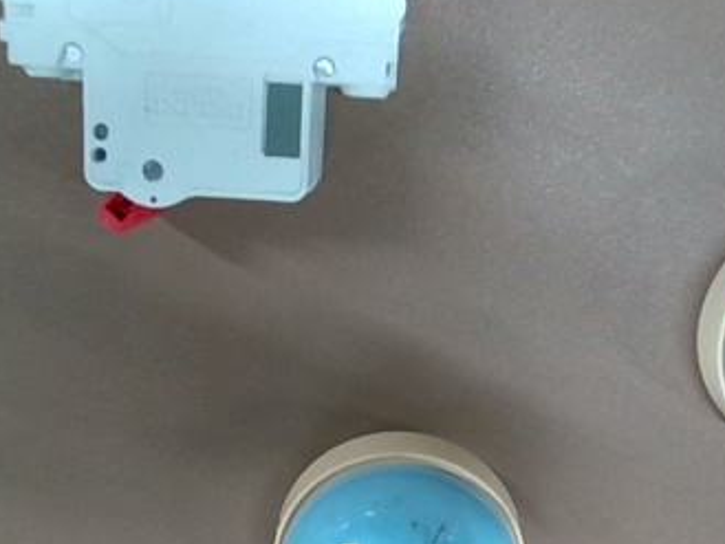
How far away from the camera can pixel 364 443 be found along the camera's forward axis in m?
0.211

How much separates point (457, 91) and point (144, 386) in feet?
0.343

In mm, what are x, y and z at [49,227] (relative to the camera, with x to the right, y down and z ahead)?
(-75, -10, 207)

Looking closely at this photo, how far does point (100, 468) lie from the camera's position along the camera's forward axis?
21.7cm

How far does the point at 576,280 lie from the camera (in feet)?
0.669

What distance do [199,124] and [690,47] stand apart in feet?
0.363

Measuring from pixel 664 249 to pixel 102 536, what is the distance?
16.0 cm

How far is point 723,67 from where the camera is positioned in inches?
7.64

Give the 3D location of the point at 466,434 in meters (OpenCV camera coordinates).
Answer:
(0.026, 0.041, 0.213)

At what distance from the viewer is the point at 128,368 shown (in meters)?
0.212

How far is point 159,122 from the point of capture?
0.167 metres

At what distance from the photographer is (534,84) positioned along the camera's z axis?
0.197 metres

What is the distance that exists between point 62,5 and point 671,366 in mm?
157

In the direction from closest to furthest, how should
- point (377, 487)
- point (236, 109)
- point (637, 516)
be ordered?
point (236, 109), point (377, 487), point (637, 516)

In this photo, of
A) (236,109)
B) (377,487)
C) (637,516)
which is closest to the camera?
(236,109)

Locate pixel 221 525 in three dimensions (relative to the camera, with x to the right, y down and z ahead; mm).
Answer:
(-37, 66, 219)

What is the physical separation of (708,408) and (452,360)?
6.5 cm

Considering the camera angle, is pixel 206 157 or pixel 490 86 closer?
pixel 206 157

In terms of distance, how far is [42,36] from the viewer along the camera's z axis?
0.165 metres

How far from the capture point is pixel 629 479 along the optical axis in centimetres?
21.2

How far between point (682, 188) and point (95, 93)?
0.131m

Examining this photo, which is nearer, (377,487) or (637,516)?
(377,487)

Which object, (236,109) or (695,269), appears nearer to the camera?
(236,109)
